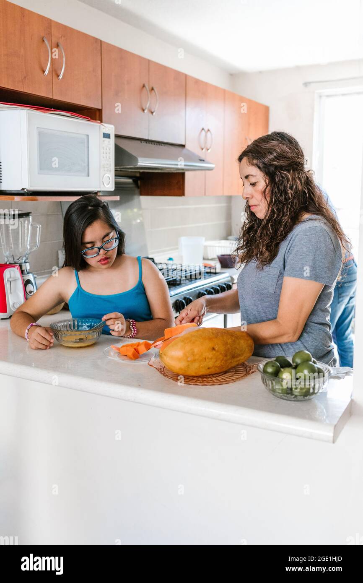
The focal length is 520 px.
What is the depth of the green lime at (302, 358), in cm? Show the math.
Edge pixels: (291, 361), (311, 355)
Physical size ≈ 4.6 cm
Size in the image = √((311 − 291)² + (361 − 355)²) = 21 px
Depth = focal length × physical size ÷ size in the image = 520 × 4.6 ÷ 21 = 113.9 cm
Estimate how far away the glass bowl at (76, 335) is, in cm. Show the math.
Edge pixels: (49, 326), (104, 326)
Physical size ≈ 17.2 cm
Size in the image = 104 − 49 = 55 px
Depth = focal length × physical size ÷ size in the image = 520 × 17.2 ÷ 55 = 162.6 cm
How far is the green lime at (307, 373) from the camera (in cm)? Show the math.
Edge pixels: (305, 361), (305, 386)
Physical size ≈ 5.4 cm
Size in the image = 386 − 361 = 25 px
Depth = focal length × physical size ÷ size in the image = 520 × 5.4 ÷ 25 = 112.3 cm
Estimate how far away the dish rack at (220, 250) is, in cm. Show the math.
Edge pixels: (203, 250), (235, 248)
Physical size ≈ 26.3 cm
Size in the image = √((235 − 203)² + (250 − 248)²) = 32 px
Depth = focal length × physical size ÷ size in the image = 520 × 26.3 ÷ 32 = 427.4 cm
